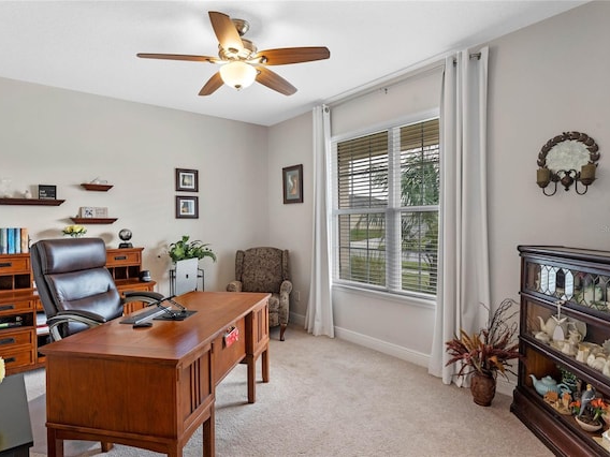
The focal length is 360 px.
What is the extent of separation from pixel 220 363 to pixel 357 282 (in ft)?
7.38

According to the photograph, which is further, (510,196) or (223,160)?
(223,160)

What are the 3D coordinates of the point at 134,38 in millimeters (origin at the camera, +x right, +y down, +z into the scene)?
(-1277, -1428, 2667)

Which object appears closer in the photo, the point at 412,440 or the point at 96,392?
the point at 96,392

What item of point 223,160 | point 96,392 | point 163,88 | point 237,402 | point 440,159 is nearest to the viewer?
point 96,392

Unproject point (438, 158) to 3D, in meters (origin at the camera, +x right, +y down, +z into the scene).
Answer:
(1.19, -0.63, 3.24)

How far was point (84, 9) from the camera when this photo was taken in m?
2.30

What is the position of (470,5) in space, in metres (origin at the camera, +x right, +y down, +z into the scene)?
(1.07, -1.45, 2.37)

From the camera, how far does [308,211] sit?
456 cm

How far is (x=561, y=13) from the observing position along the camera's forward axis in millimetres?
2466

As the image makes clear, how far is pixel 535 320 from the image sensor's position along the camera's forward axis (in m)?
2.44

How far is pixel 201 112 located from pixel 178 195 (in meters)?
1.11

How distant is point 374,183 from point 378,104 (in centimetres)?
82

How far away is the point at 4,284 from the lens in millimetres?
3199

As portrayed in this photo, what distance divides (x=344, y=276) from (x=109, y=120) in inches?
125

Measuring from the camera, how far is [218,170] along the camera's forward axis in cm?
477

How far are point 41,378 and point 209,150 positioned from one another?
3013 mm

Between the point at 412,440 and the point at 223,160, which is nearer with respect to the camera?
the point at 412,440

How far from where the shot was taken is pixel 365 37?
8.92 feet

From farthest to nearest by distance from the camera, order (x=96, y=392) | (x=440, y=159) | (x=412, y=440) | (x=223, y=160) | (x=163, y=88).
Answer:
(x=223, y=160)
(x=163, y=88)
(x=440, y=159)
(x=412, y=440)
(x=96, y=392)

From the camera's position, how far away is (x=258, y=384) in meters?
2.93

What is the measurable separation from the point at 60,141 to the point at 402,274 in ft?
12.2

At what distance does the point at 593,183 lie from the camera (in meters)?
2.31
